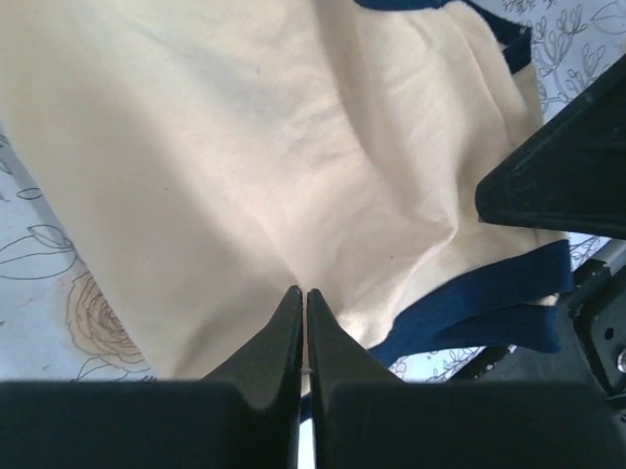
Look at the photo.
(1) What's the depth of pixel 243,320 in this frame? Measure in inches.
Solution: 6.2 inches.
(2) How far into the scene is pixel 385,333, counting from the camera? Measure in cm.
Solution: 15.9 centimeters.
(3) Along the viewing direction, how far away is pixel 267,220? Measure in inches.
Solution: 6.2 inches.
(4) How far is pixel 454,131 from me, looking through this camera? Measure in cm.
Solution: 14.7 centimeters.
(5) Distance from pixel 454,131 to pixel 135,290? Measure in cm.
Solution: 11.4 centimeters.
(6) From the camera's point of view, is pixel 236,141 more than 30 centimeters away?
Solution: Nope.
